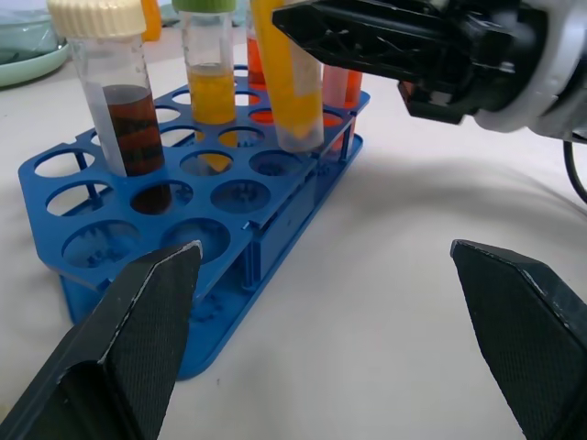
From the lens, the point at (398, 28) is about 14 cm away.
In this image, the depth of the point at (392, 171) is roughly 28 cm.
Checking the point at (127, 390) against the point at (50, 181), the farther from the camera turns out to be the point at (50, 181).
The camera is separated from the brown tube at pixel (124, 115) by 17 cm.
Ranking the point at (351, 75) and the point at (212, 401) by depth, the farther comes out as the point at (351, 75).
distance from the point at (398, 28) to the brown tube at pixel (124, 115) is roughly 13 cm
